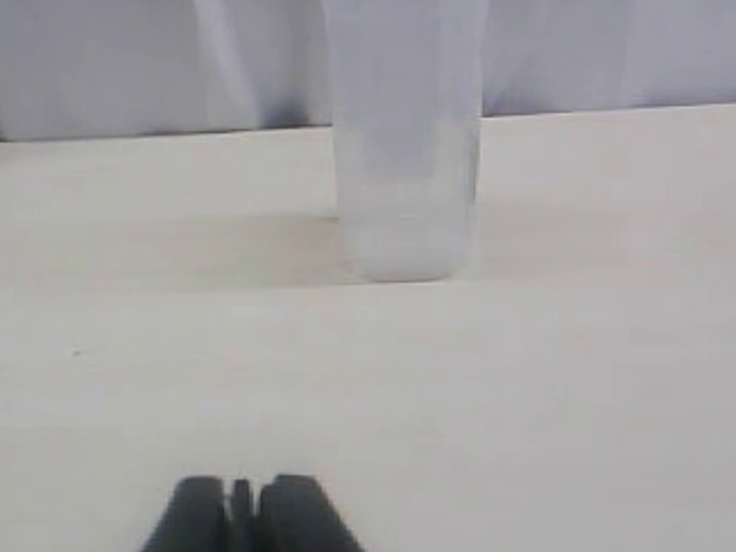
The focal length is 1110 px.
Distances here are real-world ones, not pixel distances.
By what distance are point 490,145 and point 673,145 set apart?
0.099 metres

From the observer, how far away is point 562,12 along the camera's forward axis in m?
0.663

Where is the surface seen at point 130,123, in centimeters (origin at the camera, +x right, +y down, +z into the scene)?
(-14.6, -9.4, 67.7)

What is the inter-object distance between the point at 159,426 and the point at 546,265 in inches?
8.04

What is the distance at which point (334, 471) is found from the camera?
1.352 feet

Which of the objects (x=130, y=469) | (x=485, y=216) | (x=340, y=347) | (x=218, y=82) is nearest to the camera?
(x=130, y=469)

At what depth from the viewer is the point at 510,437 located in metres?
0.427

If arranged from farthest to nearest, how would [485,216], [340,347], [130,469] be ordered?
[485,216], [340,347], [130,469]

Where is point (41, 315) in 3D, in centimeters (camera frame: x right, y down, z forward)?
(-15.2, 1.8, 50.9)

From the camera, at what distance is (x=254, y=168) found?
2.094 ft

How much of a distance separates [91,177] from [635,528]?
381mm

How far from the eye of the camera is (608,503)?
0.396 metres

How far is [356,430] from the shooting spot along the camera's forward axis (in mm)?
433

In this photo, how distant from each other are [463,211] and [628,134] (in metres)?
0.182

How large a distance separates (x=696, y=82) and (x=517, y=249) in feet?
0.691

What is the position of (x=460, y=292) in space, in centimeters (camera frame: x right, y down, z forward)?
(4.2, 0.8, 51.8)

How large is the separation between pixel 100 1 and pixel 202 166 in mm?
110

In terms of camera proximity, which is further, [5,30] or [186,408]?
[5,30]

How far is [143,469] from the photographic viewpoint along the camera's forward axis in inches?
16.32

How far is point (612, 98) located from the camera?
69.1 cm

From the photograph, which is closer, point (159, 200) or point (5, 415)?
point (5, 415)

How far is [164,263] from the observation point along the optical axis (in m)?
0.548

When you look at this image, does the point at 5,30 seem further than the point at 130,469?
Yes
